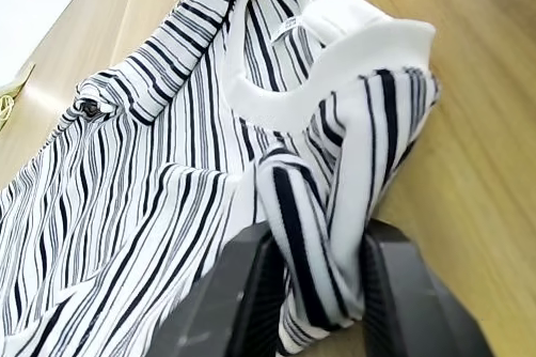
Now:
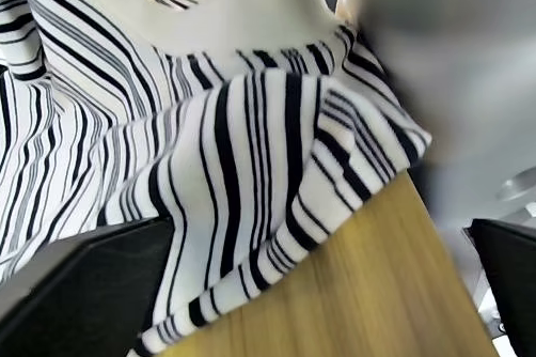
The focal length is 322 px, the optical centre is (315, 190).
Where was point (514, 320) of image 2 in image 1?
on the gripper
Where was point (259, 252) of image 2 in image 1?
moved
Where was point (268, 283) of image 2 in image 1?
moved
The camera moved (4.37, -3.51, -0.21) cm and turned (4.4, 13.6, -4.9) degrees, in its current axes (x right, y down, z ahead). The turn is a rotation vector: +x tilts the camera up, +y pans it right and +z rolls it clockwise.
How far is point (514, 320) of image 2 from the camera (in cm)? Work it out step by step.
Same point in image 1: it moves with the camera, so can't triangulate
Estimated depth: about 7.8 cm
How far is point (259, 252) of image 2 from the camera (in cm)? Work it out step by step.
Same point in image 1: it moved, so can't triangulate
Estimated depth: about 10.2 cm
